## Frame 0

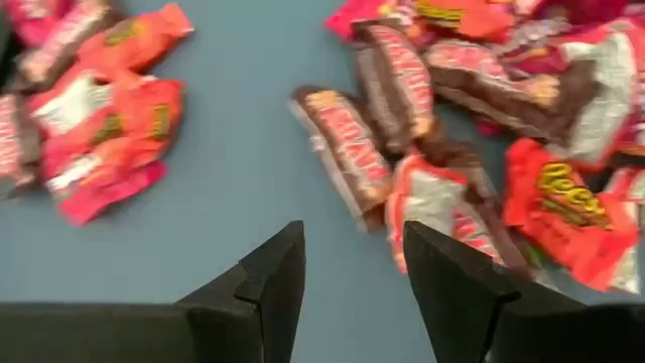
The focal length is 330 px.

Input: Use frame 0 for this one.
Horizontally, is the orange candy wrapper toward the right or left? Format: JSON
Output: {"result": "left"}
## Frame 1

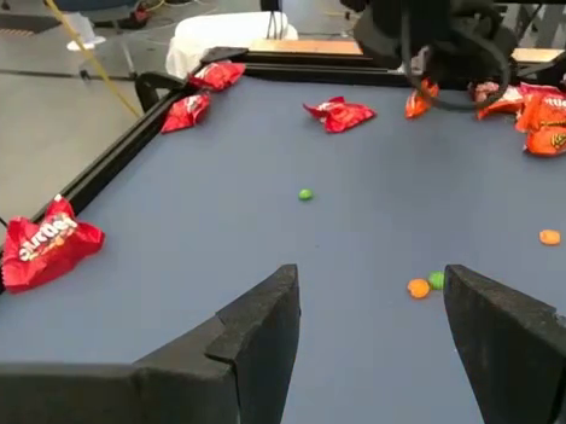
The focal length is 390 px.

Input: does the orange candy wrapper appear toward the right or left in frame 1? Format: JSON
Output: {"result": "right"}
